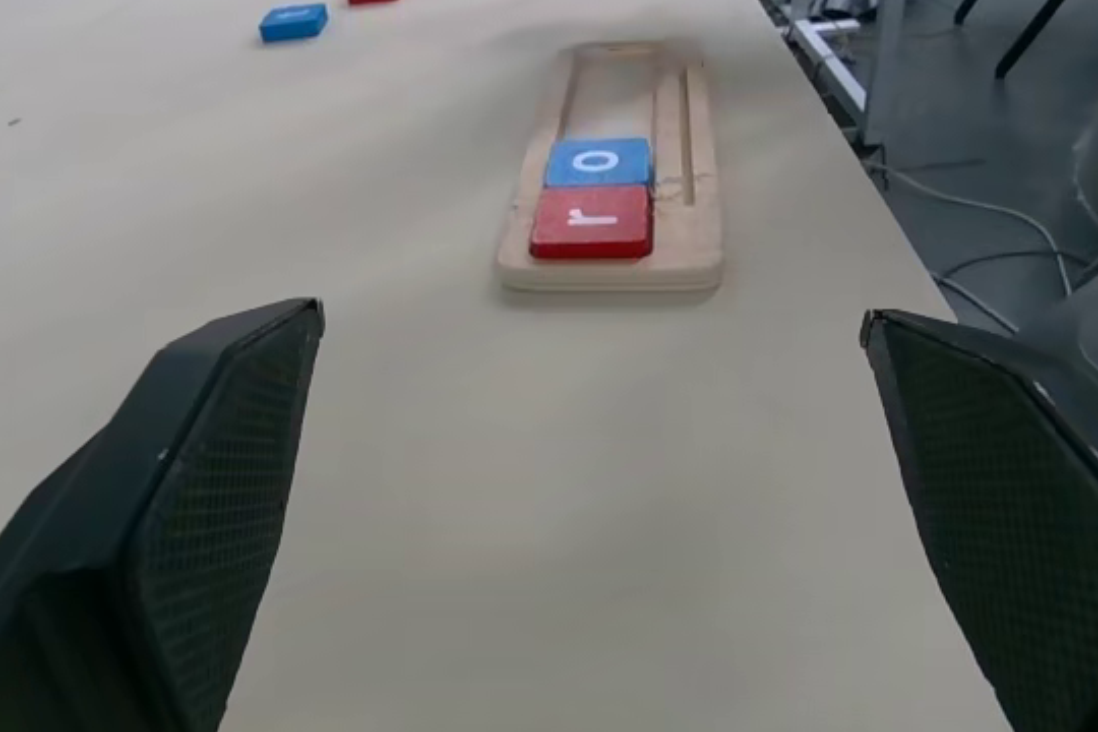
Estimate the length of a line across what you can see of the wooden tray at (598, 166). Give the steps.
Real size ≈ 6.0 cm
Endpoints: (523, 166), (714, 166)
Size in the image = 714 − 523 = 191 px
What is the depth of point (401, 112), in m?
0.321
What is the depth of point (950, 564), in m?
0.082
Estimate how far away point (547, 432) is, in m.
0.173
